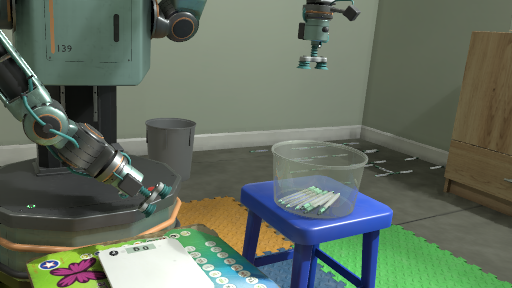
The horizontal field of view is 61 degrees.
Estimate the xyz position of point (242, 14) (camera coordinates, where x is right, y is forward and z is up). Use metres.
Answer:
(-0.079, 2.556, 0.762)

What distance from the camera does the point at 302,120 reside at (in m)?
2.985

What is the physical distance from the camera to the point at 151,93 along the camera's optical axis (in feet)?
7.870

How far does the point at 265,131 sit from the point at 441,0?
1340 millimetres

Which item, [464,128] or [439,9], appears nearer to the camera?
[464,128]

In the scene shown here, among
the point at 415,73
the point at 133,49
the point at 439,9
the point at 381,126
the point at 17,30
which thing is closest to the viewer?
the point at 17,30

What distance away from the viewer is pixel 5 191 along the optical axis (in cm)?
114.4

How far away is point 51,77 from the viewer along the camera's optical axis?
105.1cm

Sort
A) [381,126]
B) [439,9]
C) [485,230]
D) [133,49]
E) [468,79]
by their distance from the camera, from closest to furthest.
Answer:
1. [133,49]
2. [485,230]
3. [468,79]
4. [439,9]
5. [381,126]

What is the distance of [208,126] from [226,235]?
117.3 cm

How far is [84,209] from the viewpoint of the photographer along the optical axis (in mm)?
1073

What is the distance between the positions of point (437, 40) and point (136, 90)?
1829mm

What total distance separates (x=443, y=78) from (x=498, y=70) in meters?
0.741

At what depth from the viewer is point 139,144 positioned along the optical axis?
2.423 meters

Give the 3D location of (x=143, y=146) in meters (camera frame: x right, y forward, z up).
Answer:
(-0.632, 2.438, -0.014)

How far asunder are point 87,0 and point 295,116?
2021mm

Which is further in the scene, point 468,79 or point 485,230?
point 468,79

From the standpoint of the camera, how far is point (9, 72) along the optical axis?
0.714m

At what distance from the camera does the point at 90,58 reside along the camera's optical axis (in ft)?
3.555

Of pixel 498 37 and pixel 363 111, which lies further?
pixel 363 111

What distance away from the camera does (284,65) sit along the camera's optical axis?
9.173ft

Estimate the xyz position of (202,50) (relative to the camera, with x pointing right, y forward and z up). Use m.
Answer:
(-0.306, 2.486, 0.535)

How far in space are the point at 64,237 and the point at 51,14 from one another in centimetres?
52.9
